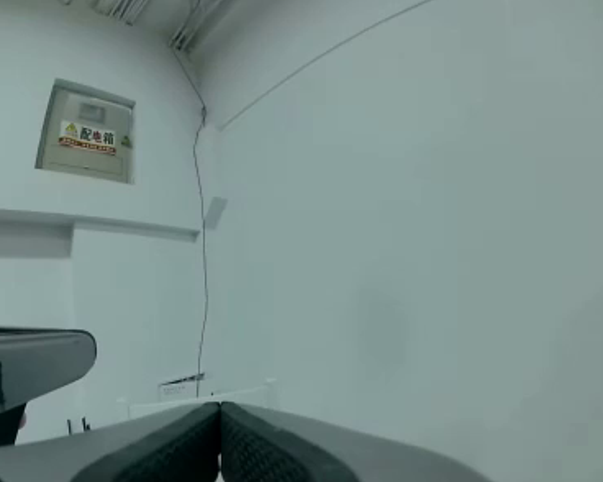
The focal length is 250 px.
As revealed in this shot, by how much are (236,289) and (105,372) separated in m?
0.72

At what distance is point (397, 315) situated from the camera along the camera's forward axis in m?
0.81

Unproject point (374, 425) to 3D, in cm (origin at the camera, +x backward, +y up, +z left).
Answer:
(-76.0, -62.9, -30.1)

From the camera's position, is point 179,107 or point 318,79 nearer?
point 318,79

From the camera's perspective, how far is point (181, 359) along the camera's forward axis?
98.5 centimetres

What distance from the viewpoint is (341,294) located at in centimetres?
91.7

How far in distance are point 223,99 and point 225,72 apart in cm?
19.9

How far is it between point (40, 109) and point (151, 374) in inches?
51.06

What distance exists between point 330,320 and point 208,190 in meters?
0.88

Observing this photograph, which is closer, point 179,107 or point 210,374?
point 210,374

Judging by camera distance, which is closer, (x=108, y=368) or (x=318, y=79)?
(x=108, y=368)

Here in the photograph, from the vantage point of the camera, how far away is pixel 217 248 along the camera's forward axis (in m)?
1.29

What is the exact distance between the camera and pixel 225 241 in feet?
4.14

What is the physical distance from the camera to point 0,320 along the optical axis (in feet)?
1.41

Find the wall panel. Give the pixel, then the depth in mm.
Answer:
[92,133], 862 mm

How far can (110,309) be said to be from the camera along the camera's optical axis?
0.77m

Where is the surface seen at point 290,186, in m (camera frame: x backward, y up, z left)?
(-1.089, 0.235, 0.041)

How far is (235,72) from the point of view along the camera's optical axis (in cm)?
136.0
